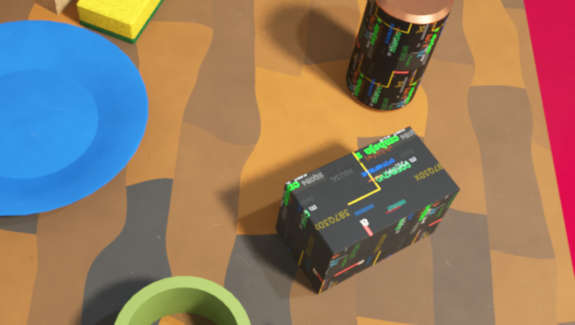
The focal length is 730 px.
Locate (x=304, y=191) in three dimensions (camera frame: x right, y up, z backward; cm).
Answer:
(1.2, -2.1, -52.4)

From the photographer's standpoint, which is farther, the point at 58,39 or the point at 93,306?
the point at 58,39

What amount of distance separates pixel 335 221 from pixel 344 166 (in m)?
0.05

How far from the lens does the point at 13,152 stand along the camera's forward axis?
23.29 inches

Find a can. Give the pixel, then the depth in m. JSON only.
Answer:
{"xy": [394, 50], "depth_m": 0.592}

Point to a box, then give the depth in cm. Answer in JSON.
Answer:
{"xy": [363, 208], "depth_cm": 52.2}

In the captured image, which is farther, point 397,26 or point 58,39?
point 58,39

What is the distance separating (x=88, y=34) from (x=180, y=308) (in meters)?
0.27

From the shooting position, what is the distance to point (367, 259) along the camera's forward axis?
0.56 metres

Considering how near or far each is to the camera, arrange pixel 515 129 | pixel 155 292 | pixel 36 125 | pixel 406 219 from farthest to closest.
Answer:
pixel 515 129 > pixel 36 125 > pixel 406 219 > pixel 155 292

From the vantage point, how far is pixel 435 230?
603mm

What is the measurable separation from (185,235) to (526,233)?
0.28m

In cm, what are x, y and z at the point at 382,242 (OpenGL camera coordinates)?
(7.1, -6.0, -54.3)

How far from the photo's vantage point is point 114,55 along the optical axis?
63.9 centimetres

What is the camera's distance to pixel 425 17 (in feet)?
1.85

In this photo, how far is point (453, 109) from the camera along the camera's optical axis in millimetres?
675

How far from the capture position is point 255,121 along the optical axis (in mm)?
641

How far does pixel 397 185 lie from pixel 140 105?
22.6 centimetres

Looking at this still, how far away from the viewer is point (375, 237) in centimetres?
52.4
